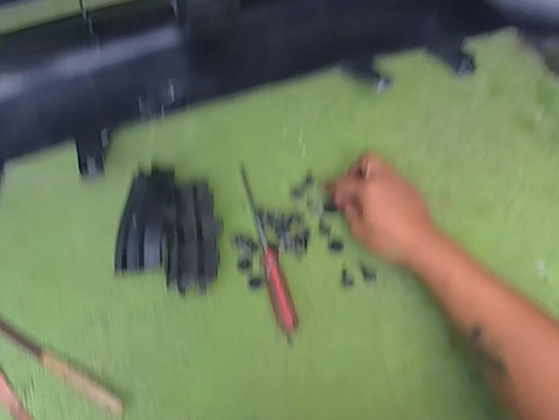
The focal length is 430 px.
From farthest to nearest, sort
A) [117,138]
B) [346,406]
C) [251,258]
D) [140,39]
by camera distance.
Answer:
[140,39] > [117,138] > [251,258] > [346,406]

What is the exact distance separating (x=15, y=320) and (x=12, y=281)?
49 mm

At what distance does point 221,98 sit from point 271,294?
312mm

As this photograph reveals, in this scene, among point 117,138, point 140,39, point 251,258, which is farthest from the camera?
point 140,39

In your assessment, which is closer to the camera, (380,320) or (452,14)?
(380,320)

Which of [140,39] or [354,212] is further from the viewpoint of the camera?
[140,39]

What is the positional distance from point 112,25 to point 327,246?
1.652 feet

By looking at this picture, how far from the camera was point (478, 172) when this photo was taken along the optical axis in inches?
22.21

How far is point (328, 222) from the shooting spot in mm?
538

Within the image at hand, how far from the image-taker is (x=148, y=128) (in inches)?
23.36

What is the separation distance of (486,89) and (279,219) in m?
0.386

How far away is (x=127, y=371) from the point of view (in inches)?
17.74

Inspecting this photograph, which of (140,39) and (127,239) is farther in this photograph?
(140,39)

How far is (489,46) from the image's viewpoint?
69.2 centimetres

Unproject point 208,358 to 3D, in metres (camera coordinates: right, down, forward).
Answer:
(-0.077, 0.162, 0.464)

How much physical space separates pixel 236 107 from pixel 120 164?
0.187 meters

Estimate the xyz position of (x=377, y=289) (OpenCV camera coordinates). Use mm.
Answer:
(116, 94, 504)

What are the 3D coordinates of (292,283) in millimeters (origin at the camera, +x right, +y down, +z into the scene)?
(16, 87, 506)

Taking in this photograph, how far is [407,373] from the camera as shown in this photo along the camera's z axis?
1.549 feet

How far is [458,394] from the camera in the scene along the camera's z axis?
466 millimetres

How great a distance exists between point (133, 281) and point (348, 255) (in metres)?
0.256

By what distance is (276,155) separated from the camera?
58.8 cm

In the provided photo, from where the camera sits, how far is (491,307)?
15.43 inches
